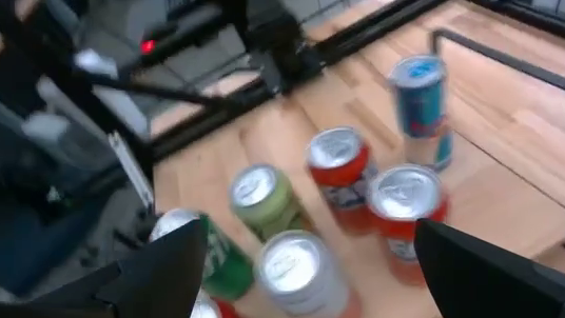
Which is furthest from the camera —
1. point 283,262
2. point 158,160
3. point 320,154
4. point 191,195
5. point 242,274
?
point 158,160

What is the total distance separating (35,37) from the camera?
52.7 centimetres

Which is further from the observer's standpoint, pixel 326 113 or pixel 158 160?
pixel 158 160

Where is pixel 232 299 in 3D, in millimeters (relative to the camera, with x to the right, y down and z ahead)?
(-59, 165, 395)

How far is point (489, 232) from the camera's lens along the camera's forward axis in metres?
0.34

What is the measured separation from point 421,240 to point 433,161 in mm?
319

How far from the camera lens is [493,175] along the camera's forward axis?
0.38m

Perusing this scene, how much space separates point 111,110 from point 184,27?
19.09 inches

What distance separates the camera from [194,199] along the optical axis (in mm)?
605

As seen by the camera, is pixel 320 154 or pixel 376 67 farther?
pixel 376 67

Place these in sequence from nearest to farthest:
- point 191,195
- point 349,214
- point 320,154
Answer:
point 320,154
point 349,214
point 191,195

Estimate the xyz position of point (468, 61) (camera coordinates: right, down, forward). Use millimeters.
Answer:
(312, -163, 574)

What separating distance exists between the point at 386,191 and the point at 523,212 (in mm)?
174

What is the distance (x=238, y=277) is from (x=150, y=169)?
0.42 m

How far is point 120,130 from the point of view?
65.6cm

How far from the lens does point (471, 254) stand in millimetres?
78

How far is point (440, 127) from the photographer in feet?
1.18

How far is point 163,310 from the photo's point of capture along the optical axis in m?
0.08

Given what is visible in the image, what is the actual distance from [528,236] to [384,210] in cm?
17.2

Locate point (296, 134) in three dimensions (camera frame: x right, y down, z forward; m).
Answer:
(0.025, -0.044, 0.619)

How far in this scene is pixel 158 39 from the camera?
102.9 centimetres

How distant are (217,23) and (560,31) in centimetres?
80.6

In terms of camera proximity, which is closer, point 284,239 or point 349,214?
point 284,239
